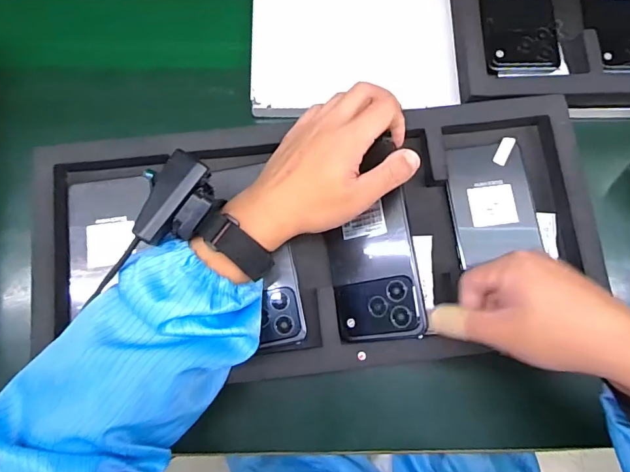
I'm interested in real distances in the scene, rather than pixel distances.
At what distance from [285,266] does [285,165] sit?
0.093 metres

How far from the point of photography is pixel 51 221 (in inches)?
14.26

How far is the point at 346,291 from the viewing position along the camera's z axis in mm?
365

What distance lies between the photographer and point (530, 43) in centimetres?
43.5

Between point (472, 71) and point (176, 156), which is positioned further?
point (472, 71)

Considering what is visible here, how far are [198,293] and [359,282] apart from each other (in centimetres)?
13.6

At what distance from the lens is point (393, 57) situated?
45.8 centimetres

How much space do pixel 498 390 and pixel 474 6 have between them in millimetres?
376

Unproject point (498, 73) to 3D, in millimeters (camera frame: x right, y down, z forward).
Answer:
(187, -166, 435)

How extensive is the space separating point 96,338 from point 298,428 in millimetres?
217

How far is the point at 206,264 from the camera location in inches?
11.91

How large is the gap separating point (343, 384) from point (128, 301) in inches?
9.08

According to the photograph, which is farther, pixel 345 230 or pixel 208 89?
pixel 208 89

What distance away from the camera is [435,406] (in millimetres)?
417

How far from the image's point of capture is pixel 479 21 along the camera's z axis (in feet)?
1.377

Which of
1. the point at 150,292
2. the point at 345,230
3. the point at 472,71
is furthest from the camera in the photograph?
the point at 472,71

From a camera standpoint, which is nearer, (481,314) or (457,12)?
(481,314)

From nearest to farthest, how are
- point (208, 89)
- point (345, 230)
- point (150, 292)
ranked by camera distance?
point (150, 292)
point (345, 230)
point (208, 89)

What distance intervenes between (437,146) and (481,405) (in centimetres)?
25.0

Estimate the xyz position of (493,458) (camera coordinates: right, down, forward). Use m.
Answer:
(0.215, 0.268, 0.515)

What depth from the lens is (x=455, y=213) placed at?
38.7 centimetres

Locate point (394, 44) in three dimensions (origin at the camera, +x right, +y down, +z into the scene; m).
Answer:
(0.086, -0.207, 0.459)

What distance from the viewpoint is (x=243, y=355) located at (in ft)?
0.999
